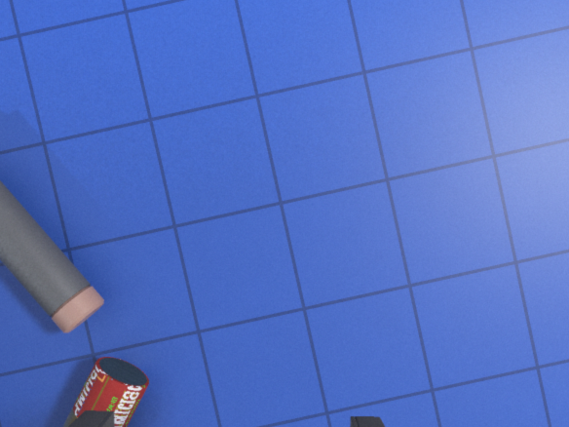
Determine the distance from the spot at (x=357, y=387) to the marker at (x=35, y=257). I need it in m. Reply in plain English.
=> About 0.129 metres.
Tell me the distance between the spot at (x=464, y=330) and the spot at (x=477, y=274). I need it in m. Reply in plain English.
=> Looks like 0.023 metres.
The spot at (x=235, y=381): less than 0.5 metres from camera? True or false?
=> True
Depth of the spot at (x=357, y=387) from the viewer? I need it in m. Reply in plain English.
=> 0.228 metres.
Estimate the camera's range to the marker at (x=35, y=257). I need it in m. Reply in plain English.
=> Approximately 0.211 metres.
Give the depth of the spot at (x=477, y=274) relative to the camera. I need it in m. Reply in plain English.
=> I'd estimate 0.226 metres.
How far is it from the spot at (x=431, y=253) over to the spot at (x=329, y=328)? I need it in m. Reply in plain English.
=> About 0.048 metres apart.
